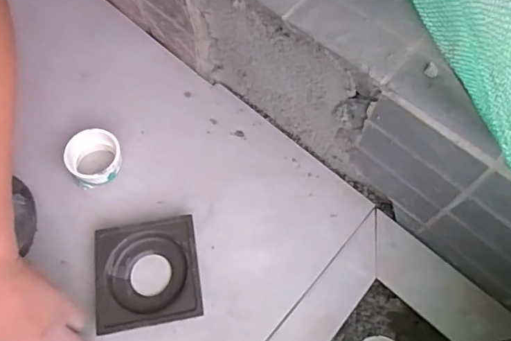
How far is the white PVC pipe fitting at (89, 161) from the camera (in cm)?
50.1
